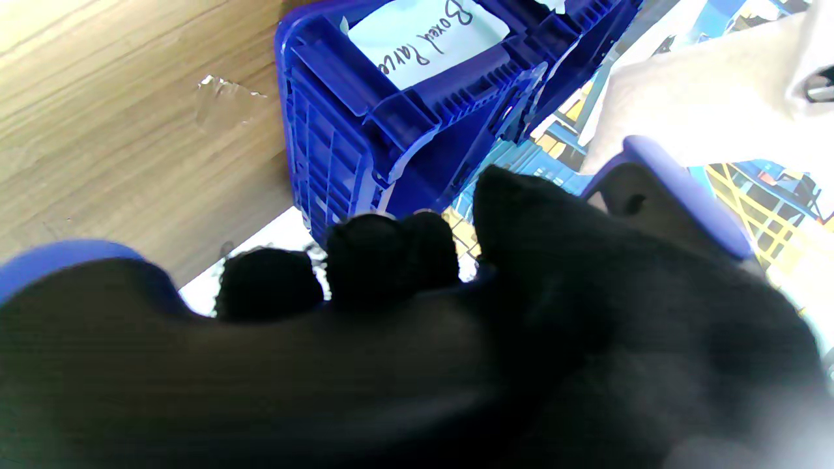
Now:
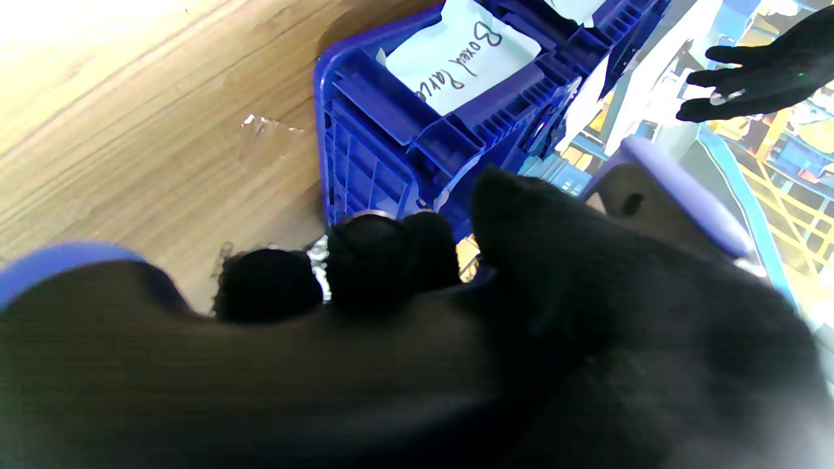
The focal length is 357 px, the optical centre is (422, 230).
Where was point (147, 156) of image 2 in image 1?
[96, 108]
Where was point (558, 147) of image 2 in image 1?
[533, 134]
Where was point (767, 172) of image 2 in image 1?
[729, 172]
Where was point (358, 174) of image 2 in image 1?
[318, 144]
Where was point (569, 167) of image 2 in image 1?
[543, 154]
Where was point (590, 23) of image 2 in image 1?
[562, 10]
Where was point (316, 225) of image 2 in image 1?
[283, 195]
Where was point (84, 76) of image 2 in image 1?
[24, 21]
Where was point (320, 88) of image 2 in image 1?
[281, 54]
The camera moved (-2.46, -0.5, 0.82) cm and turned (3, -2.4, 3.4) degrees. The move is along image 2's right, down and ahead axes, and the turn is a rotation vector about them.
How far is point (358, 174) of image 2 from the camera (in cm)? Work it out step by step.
Match in image 1: (318, 144)
Lens distortion: small
With the camera's turn undone = (318, 144) rotated by (-3, 2.4, -3.4) degrees = (331, 170)
Parallax in x = 331 - 358 = -27 px
Pixels from centre = 331 - 422 = -91 px
Depth = (focal length * move right - pixels from centre * move ahead) / parallax = (357 * (-2.46) - (-91) * 0.82) / (-27) = (-878.22 - (-74.62)) / (-27) = -803.6 / (-27) = 29.8 cm
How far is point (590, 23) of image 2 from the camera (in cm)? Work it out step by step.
Match in image 1: (562, 10)
Lens distortion: small
With the camera's turn undone = (562, 10) rotated by (-3, 2.4, -3.4) degrees = (562, 24)
Parallax in x = 562 - 590 = -28 px
Pixels from centre = 562 - 422 = 140 px
Depth = (focal length * move right - pixels from centre * move ahead) / parallax = (357 * (-2.46) - 140 * 0.82) / (-28) = (-878.22 - 114.8) / (-28) = -993.02 / (-28) = 35.5 cm
